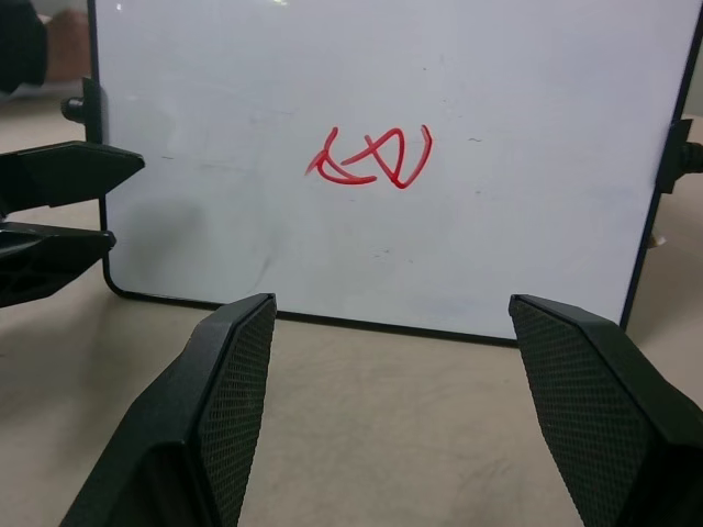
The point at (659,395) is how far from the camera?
2.4in
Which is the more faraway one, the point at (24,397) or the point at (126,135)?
The point at (126,135)
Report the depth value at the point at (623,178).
8.5in
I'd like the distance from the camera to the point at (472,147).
8.6in
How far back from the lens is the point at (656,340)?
9.4in
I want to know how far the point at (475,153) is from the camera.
8.6in
